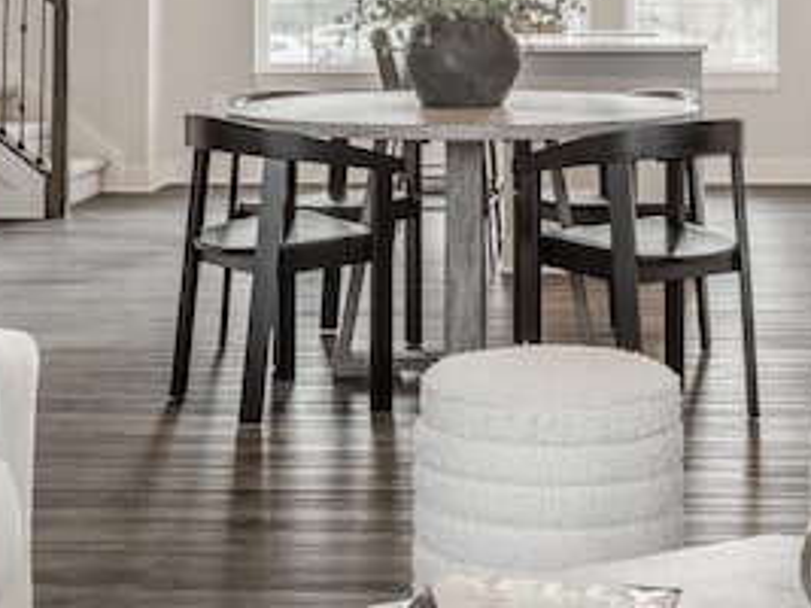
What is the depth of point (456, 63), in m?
4.469
